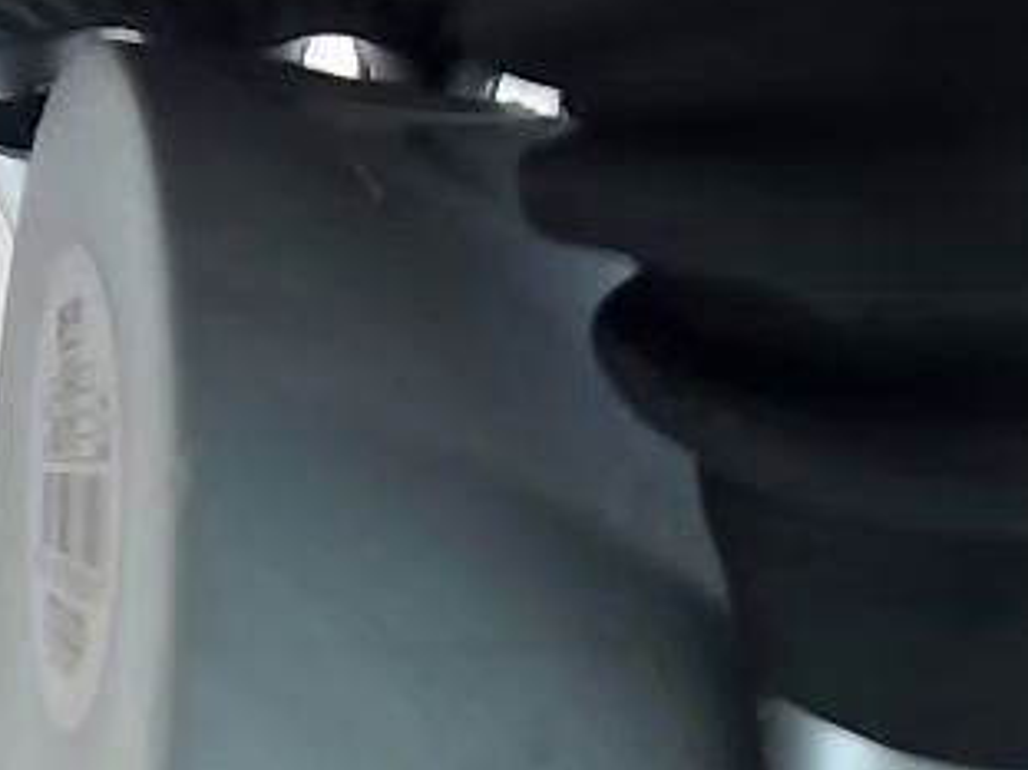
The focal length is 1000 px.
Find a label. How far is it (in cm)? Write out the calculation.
Location: (74, 368)
Endpoints: (74, 728), (82, 249)
Span in the image = √((82 − 74)² + (728 − 249)²) = 479 px
True span ≈ 3.9 cm
Depth = focal length × true span / span in the image = 1000 × 3.9 / 479 = 8.1 cm
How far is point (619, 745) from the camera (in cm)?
7.3
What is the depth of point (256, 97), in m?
0.078
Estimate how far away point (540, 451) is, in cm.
7.1
